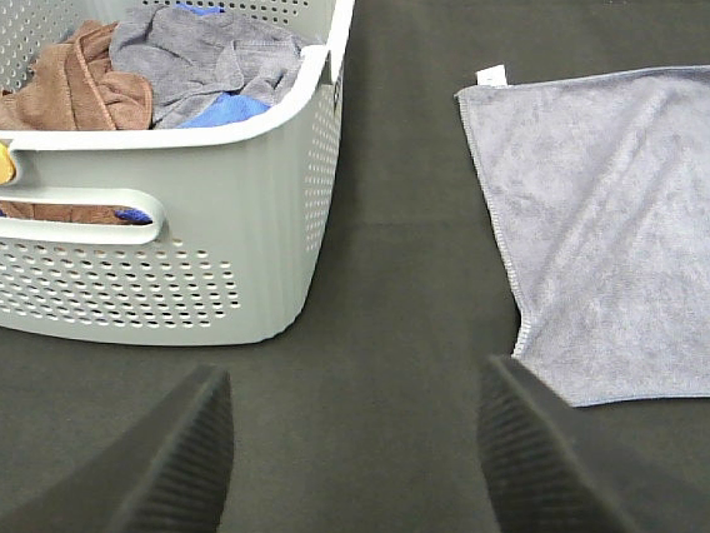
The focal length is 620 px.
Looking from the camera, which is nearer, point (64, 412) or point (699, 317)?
point (64, 412)

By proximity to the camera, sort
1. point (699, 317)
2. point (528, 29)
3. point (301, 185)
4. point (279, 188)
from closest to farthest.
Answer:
1. point (279, 188)
2. point (301, 185)
3. point (699, 317)
4. point (528, 29)

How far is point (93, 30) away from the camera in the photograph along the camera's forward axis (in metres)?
0.515

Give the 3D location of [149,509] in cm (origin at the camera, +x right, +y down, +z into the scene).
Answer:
(-2.5, 2.9, 7.6)

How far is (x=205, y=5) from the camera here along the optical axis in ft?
1.851

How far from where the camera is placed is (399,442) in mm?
375

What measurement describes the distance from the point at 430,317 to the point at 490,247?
80 mm

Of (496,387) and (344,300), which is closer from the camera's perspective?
(496,387)

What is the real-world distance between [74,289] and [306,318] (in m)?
0.148

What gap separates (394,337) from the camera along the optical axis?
1.372 ft

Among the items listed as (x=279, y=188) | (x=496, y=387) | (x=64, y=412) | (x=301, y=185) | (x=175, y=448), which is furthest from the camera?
(x=64, y=412)

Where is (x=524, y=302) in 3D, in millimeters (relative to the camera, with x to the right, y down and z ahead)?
(118, 25, 433)

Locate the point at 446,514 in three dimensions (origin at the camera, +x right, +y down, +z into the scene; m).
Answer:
(0.051, 0.138, 0.351)

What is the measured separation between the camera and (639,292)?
44.1cm

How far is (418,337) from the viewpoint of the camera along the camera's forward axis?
41.8 centimetres

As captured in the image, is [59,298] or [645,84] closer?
[59,298]

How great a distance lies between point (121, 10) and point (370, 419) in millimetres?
448

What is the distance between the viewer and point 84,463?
14.40 inches

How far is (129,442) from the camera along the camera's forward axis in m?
0.088

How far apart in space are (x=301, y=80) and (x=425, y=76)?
13.75 inches

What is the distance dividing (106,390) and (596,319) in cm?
32.5

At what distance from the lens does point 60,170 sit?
0.265 m

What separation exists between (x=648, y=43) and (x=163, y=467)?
2.261 ft
